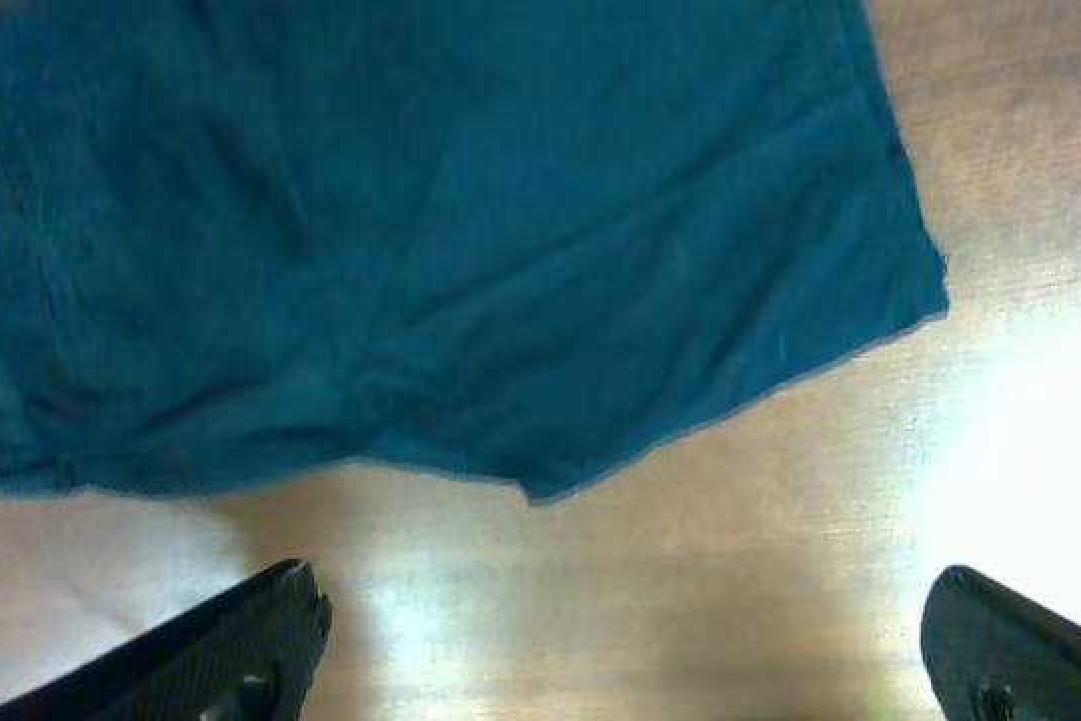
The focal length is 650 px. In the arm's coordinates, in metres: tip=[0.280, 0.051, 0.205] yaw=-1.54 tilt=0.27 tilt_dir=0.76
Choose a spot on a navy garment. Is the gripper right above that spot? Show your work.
Navy garment: pixel (457, 237)
Where the gripper would land: (709, 337)
Error right in the image ≈ -0.119 m
Error up in the image ≈ 0.042 m
Image right, in the arm's axes = (cos(yaw), sin(yaw)) = (cos(-1.54), sin(-1.54)) = (0.031, -1.000)
Image up, in the arm's axes = (-sin(yaw), cos(yaw)) = (1.000, 0.031)
Move = error right · image right + error up · image up = -0.119 · (0.031, -1.000) + 0.042 · (1.000, 0.031) = (0.038, 0.120) m
Goal = tip + move = (0.280, 0.051) + (0.038, 0.120) = (0.318, 0.171) m
Distance to move = √(0.038² + 0.120²) = 0.126 m
Lined up (within 0.02 m)? 0.126 ≥ 0.02, so no
